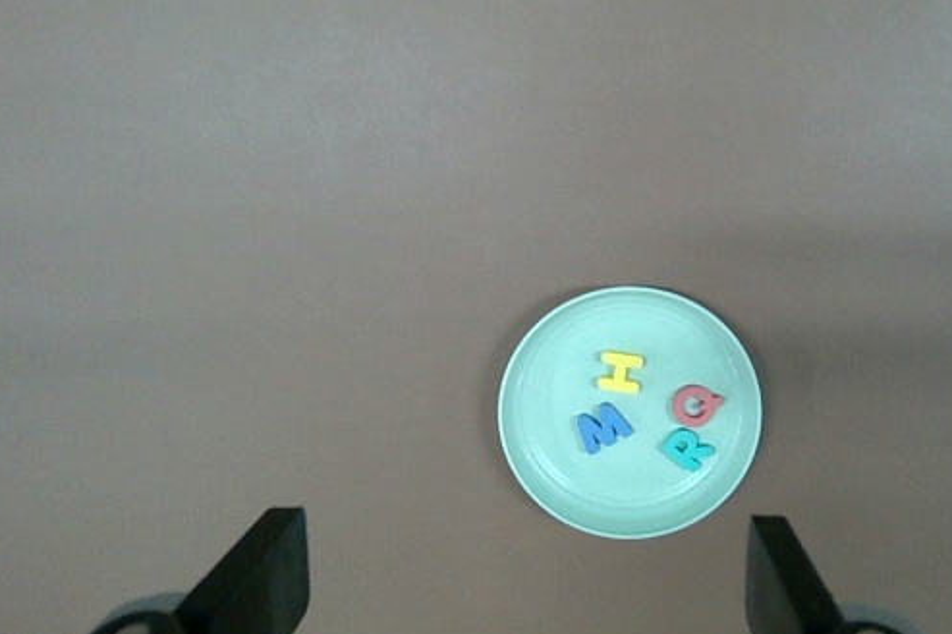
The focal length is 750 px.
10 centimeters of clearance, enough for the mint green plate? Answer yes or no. no
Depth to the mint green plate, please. 59.5 centimeters
